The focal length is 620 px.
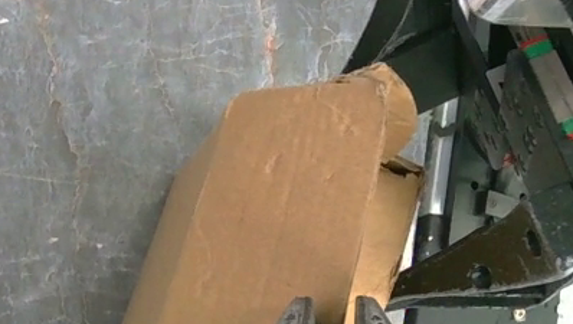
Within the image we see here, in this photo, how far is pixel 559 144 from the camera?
15.5cm

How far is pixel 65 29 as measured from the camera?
1.216 feet

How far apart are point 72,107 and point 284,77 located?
4.96 inches

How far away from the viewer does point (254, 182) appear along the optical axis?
6.79 inches

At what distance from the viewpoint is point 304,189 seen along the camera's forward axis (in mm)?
163

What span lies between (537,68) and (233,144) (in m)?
0.086

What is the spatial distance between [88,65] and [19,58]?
0.035 m

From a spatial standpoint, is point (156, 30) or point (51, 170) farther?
point (156, 30)

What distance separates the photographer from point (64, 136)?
0.361m

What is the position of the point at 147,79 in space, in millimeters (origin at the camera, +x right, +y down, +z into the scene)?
(-80, -47, 378)

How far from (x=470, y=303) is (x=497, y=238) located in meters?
0.062

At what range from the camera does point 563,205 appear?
151mm

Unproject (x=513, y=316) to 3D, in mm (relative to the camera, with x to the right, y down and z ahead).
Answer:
(157, 106, 410)

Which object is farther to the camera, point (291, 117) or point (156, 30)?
point (156, 30)

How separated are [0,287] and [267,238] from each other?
23.4 cm

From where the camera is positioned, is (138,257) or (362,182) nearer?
(362,182)

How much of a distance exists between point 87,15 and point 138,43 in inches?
1.24

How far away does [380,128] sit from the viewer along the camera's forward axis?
6.21 inches

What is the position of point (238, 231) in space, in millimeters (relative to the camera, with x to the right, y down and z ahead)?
(-13, 19, 168)

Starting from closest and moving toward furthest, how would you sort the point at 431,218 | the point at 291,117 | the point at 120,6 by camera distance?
the point at 291,117, the point at 120,6, the point at 431,218

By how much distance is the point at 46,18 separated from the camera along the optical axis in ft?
1.212

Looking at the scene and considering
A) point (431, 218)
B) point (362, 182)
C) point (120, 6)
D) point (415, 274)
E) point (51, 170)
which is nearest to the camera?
point (362, 182)

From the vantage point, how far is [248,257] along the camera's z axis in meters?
0.162
